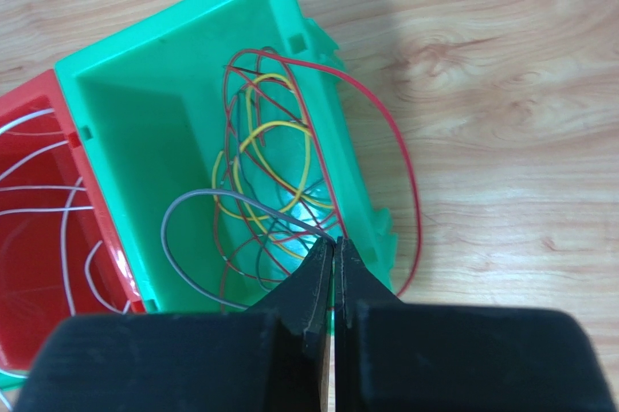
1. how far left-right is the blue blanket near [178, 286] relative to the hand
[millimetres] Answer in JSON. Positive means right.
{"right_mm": null}
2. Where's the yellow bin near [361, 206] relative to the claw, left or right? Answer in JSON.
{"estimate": null}
